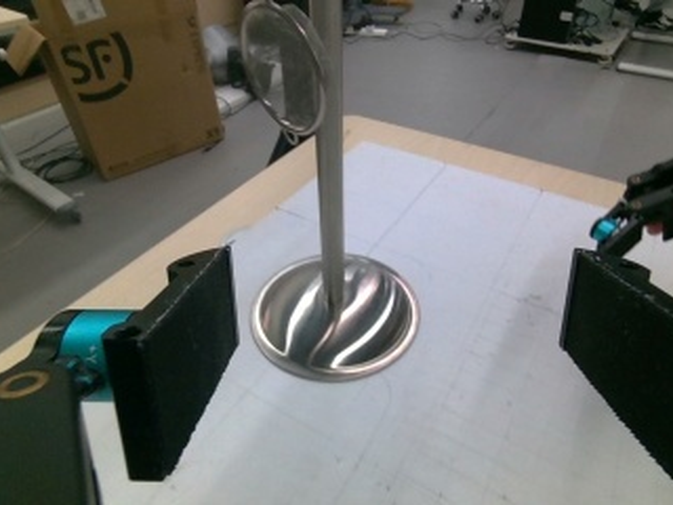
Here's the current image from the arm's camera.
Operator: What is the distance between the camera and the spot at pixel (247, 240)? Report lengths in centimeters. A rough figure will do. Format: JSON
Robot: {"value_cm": 49}
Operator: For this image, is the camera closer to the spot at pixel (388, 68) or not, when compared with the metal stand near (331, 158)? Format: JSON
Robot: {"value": false}
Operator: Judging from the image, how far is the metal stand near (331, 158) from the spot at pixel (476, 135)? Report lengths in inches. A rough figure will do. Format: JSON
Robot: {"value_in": 72}
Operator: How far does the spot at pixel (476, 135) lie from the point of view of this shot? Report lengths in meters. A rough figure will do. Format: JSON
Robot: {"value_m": 1.97}
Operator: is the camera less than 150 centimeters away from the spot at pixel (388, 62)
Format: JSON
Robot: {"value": false}
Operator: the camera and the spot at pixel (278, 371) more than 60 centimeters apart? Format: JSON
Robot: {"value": false}
